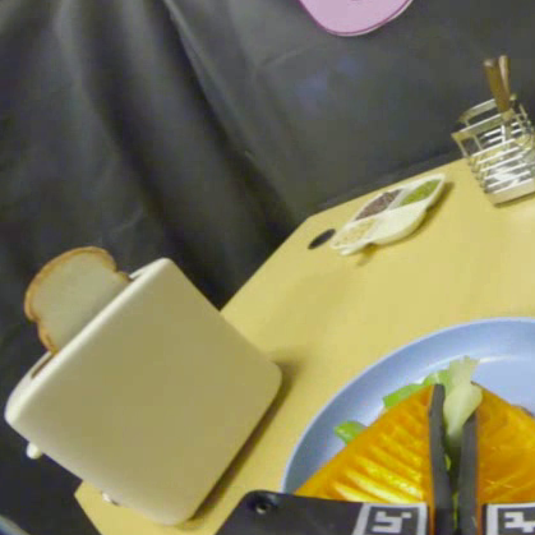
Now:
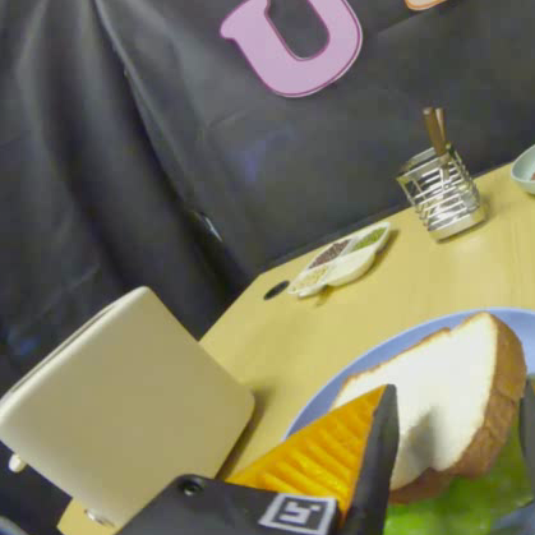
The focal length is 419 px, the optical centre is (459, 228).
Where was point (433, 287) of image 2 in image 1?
[484, 265]
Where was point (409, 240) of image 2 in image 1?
[463, 198]
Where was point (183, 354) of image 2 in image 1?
[204, 330]
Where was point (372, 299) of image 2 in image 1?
[418, 263]
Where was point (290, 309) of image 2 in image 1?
[332, 265]
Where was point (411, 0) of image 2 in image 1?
out of view
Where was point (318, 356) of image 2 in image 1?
[353, 330]
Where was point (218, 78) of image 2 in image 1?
[268, 19]
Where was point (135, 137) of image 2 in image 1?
[181, 80]
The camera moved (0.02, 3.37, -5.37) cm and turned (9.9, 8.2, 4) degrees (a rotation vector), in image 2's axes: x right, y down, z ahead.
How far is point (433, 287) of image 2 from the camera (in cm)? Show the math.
In image 1: (484, 265)
Lens distortion: too large to triangulate
Estimated depth ≈ 42.1 cm
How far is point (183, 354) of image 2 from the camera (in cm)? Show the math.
In image 1: (204, 330)
Lens distortion: too large to triangulate
Estimated depth ≈ 27.9 cm
